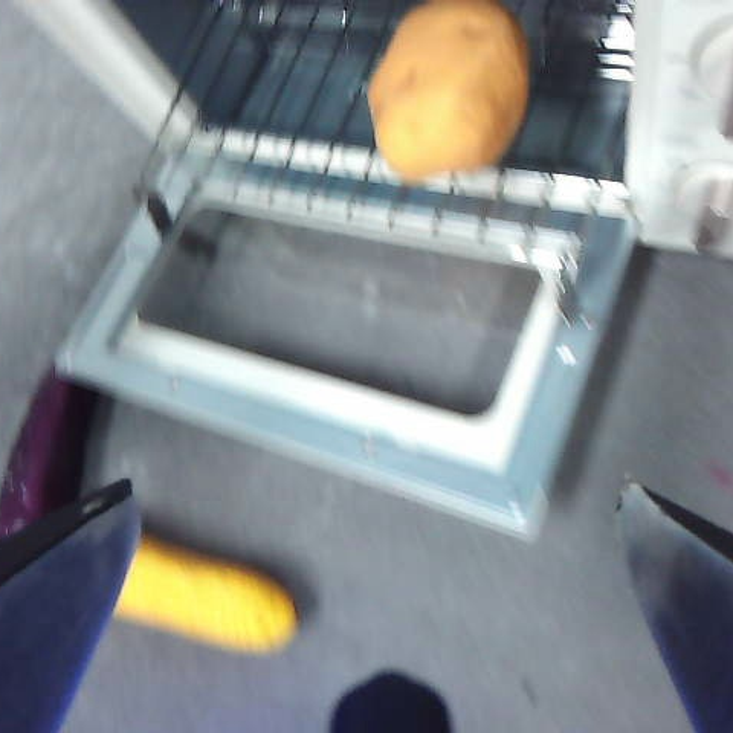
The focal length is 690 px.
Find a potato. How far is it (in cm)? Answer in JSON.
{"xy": [451, 84], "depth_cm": 27.4}
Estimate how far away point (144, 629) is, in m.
0.377
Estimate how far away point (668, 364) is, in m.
0.350
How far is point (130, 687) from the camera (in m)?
0.367
